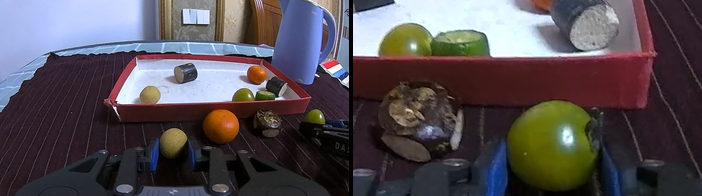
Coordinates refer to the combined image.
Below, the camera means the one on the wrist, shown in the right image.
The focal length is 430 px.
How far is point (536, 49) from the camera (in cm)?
26.7
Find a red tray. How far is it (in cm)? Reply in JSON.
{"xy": [429, 72], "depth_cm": 20.5}
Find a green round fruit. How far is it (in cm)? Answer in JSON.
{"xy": [552, 153], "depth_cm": 12.7}
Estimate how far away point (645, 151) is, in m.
0.19
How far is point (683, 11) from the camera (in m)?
0.31
